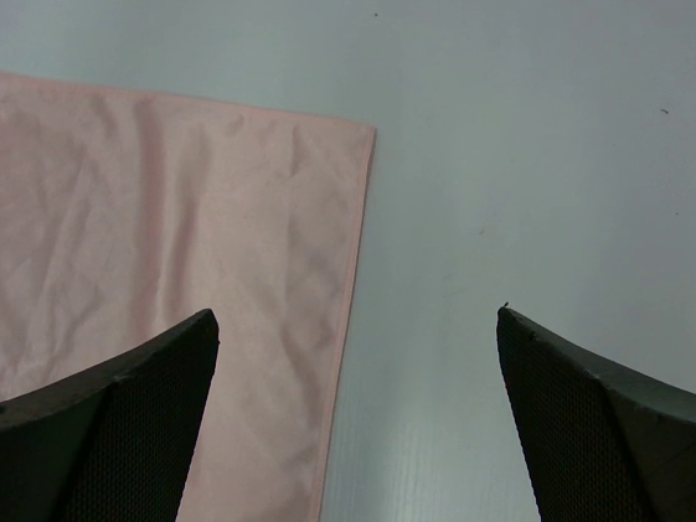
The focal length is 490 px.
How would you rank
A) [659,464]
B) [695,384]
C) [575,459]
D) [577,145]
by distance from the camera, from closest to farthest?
[659,464] < [575,459] < [695,384] < [577,145]

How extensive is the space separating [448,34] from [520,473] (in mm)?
353

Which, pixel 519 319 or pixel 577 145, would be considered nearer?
pixel 519 319

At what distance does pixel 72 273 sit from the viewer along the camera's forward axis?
0.37 m

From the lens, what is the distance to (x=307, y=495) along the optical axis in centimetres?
33.8

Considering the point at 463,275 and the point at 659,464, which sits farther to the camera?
the point at 463,275

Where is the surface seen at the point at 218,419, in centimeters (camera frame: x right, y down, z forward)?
(-9.1, 11.2, 34.8)

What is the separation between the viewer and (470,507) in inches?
13.14

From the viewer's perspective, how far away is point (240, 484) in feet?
1.11

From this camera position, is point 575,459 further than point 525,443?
No

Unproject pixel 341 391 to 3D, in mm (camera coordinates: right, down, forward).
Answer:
(-4, 94, 351)

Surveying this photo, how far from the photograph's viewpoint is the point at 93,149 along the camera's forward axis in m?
0.39

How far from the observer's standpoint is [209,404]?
13.76 inches

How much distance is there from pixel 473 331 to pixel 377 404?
0.09m

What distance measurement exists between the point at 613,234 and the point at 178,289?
336 millimetres

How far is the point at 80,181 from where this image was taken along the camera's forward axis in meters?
0.39

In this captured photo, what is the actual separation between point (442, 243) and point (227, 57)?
0.787ft

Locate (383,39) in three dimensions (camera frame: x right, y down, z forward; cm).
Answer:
(3.1, -19.1, 41.0)

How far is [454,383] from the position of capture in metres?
0.35

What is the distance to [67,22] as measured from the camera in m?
0.42

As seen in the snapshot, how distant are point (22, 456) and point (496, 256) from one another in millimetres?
343

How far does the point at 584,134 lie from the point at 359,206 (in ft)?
0.64

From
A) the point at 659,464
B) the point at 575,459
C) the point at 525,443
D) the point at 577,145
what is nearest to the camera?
the point at 659,464
